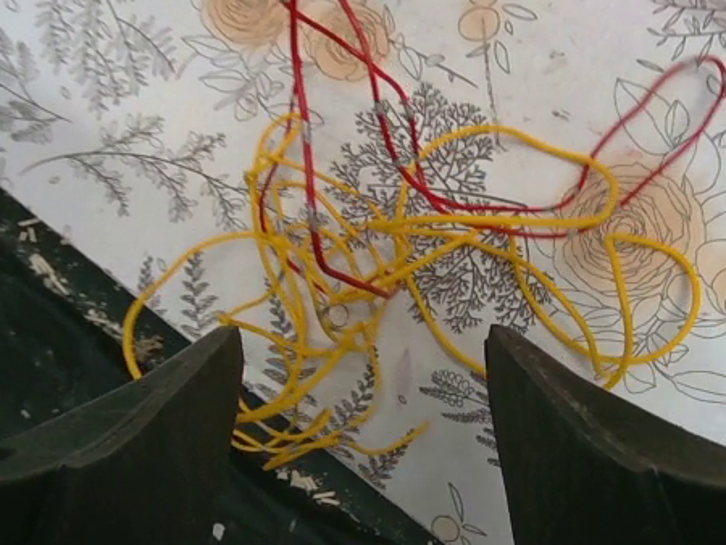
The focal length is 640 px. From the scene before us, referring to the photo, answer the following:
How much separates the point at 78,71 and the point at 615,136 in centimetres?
19.3

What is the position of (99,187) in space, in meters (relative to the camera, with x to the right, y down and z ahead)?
(-0.097, -0.031, 0.233)

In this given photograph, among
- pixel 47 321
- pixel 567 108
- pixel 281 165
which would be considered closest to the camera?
pixel 567 108

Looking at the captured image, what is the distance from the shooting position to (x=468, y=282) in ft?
0.636

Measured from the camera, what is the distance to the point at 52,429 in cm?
8.7

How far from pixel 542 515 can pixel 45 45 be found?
0.244 metres

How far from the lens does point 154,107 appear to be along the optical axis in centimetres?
22.8

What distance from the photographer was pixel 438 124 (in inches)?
7.81

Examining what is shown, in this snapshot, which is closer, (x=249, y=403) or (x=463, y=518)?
(x=463, y=518)

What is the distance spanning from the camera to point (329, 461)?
0.208 meters

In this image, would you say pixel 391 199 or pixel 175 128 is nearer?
pixel 391 199

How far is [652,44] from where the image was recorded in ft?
0.595

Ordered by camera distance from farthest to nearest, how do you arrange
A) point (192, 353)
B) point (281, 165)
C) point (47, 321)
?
point (47, 321)
point (281, 165)
point (192, 353)

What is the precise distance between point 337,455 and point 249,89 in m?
0.126

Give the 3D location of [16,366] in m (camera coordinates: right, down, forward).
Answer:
(-0.134, 0.037, 0.246)

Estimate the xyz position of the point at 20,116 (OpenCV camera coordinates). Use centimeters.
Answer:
(-13.4, -6.1, 24.5)

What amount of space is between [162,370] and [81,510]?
48 mm

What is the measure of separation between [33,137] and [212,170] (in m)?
0.080

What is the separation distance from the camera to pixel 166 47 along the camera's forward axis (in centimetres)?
22.8

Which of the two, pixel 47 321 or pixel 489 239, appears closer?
pixel 489 239

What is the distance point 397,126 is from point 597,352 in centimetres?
9.2

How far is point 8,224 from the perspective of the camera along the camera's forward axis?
0.255 m

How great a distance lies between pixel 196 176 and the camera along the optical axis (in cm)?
22.2
